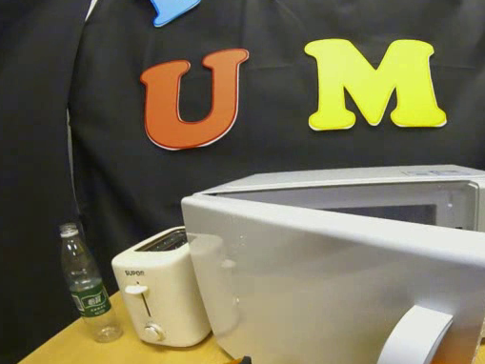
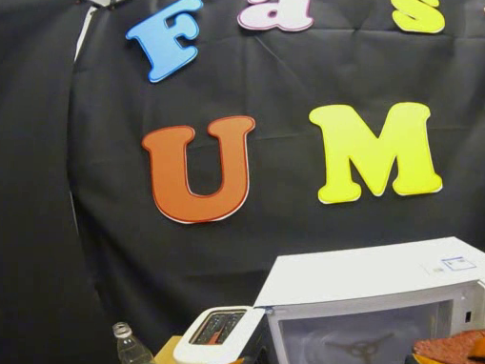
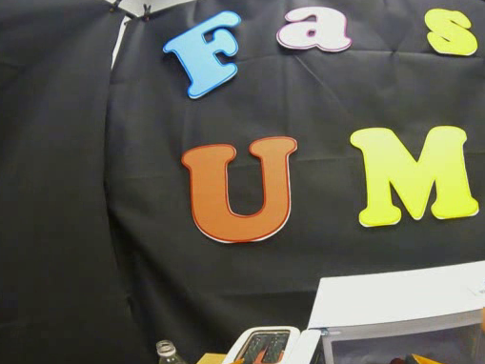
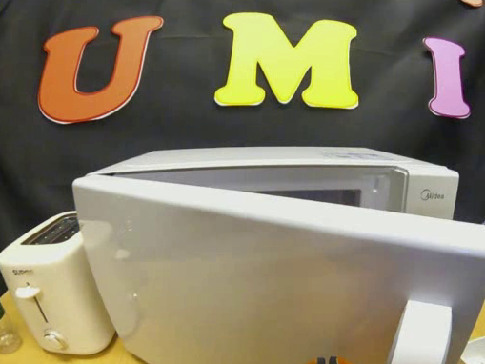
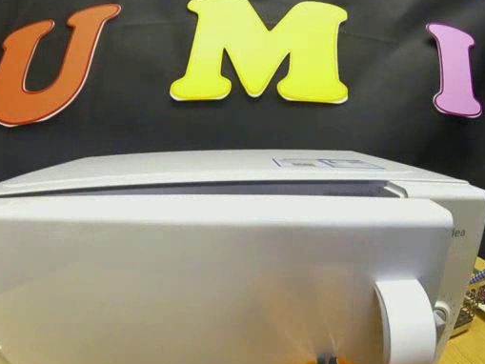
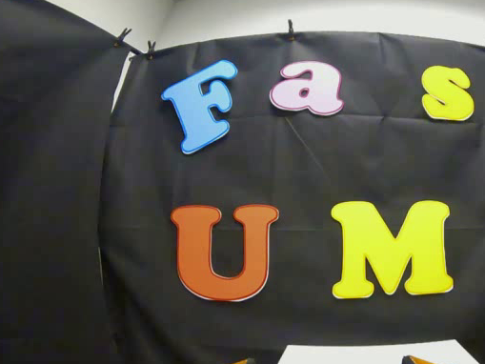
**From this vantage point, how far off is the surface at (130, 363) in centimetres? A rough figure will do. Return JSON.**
{"estimate_cm": 76}

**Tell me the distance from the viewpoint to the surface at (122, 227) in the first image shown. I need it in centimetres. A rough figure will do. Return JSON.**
{"estimate_cm": 81}

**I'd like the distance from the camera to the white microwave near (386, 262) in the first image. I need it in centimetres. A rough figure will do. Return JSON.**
{"estimate_cm": 12}

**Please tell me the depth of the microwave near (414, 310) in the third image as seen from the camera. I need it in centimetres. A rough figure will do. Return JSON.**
{"estimate_cm": 33}

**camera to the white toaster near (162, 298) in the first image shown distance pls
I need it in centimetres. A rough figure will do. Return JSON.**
{"estimate_cm": 38}

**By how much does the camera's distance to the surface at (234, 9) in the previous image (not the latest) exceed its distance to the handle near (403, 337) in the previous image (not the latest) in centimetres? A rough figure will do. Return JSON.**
{"estimate_cm": 45}

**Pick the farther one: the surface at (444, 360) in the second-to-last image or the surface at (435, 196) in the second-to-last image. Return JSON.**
{"estimate": "surface at (444, 360) in the second-to-last image"}

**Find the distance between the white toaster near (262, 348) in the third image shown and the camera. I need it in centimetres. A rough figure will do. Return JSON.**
{"estimate_cm": 44}

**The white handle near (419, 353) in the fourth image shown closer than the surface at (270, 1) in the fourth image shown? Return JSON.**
{"estimate": true}

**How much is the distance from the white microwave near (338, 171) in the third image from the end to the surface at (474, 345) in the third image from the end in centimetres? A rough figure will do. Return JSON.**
{"estimate_cm": 28}

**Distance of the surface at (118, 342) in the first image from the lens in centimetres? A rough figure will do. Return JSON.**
{"estimate_cm": 42}

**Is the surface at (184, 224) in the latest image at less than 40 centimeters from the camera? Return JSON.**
{"estimate": false}

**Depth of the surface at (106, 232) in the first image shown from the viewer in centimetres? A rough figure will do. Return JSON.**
{"estimate_cm": 82}

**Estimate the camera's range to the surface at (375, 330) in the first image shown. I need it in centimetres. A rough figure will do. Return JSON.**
{"estimate_cm": 13}

